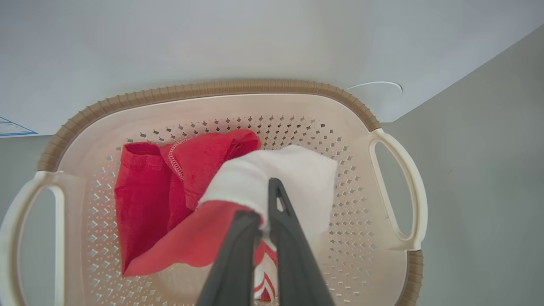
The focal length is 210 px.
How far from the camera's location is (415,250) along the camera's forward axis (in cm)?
16.1

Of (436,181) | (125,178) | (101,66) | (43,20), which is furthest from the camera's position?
(436,181)

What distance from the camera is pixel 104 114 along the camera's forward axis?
0.167 metres

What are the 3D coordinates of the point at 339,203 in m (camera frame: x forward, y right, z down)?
(0.247, 0.083, 0.064)

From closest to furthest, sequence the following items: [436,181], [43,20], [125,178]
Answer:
[43,20] < [125,178] < [436,181]

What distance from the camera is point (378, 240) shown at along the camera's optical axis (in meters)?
0.192

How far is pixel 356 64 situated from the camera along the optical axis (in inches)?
7.76

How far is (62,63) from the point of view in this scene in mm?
141

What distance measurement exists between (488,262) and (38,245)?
63.0 cm

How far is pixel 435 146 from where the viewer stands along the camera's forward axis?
0.365 metres

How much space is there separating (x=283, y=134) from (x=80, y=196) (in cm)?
21.0

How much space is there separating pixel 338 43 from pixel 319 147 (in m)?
0.122

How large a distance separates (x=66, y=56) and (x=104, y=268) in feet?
0.600

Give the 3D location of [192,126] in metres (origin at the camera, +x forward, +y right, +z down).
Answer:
(0.217, -0.080, -0.025)

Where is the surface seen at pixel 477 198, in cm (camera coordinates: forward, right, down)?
(34.2, 36.1, 8.4)

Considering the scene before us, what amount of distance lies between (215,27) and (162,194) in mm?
166

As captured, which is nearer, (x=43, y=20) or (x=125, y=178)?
(x=43, y=20)

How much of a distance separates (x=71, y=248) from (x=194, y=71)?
0.171 m

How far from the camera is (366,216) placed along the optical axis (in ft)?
0.688

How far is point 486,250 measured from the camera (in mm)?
311

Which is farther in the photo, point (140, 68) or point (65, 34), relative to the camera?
point (140, 68)

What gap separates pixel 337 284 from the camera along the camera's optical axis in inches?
8.28
